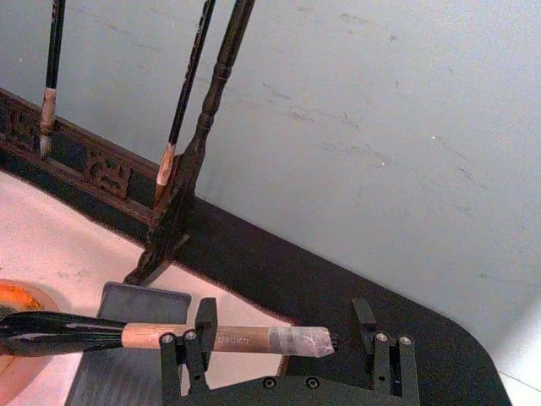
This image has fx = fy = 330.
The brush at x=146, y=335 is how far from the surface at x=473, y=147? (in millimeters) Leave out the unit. 388
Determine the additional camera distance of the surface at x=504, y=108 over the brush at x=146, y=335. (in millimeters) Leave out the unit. 197
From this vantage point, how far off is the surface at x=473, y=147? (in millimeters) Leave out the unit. 378
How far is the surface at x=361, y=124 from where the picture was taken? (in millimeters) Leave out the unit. 404
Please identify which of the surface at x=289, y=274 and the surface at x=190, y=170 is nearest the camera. surface at x=190, y=170
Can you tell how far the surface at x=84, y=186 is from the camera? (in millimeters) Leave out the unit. 321
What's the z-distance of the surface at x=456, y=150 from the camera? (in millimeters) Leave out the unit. 384
